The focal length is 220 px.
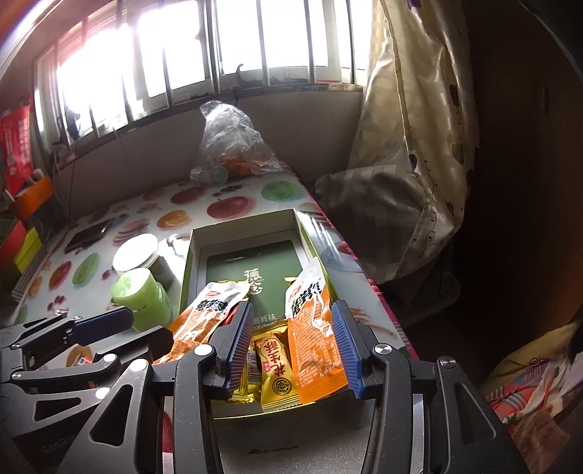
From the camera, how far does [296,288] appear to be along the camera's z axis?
0.21 meters

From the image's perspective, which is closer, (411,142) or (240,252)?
(240,252)

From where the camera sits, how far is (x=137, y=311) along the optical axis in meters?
0.18

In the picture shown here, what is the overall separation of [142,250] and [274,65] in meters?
0.63

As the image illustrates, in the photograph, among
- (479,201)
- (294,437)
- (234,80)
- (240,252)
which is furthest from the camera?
(234,80)

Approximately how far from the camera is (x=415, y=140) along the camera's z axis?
42.7 centimetres

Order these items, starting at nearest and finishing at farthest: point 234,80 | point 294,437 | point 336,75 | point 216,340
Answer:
point 216,340, point 294,437, point 234,80, point 336,75

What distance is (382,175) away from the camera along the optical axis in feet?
1.72

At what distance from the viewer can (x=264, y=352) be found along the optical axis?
172 millimetres

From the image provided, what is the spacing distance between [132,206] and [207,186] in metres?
0.23

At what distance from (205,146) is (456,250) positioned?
78.2 cm

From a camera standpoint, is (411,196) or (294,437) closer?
(294,437)

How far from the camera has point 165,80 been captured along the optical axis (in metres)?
0.43

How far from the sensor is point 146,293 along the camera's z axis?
184mm

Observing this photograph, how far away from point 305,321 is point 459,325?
78.2 cm

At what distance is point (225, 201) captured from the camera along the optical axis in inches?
17.21

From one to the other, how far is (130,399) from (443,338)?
83.8 cm

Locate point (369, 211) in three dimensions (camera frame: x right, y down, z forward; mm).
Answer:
(206, -95, 553)

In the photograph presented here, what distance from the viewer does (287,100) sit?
54.5cm

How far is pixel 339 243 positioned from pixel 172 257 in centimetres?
24.8

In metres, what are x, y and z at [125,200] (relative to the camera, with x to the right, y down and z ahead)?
(-0.501, -0.145, 0.537)

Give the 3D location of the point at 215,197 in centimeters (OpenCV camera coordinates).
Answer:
(-16.0, -10.8, 45.5)
